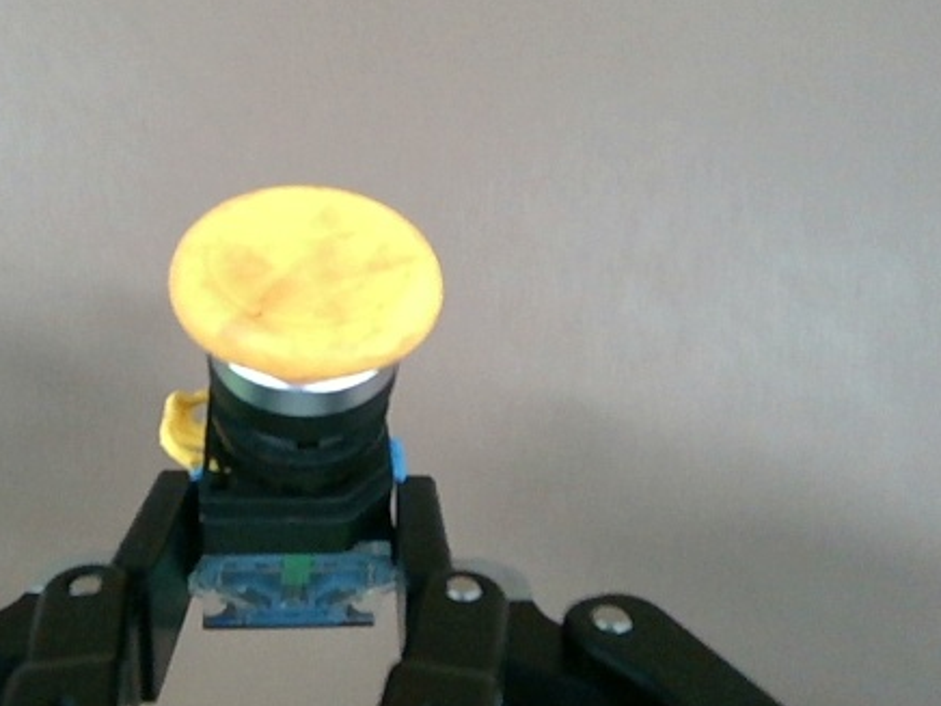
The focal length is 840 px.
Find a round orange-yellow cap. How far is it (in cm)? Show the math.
Location: (305, 283)
Endpoints: (171, 284), (441, 284)
Size in the image = 441 - 171 = 270 px
True size ≈ 3.7 cm
Depth = focal length * true size / size in the image = 840 * 3.7 / 270 = 11.5 cm
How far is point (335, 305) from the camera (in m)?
0.111
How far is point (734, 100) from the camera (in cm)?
32.2
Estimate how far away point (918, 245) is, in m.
0.317
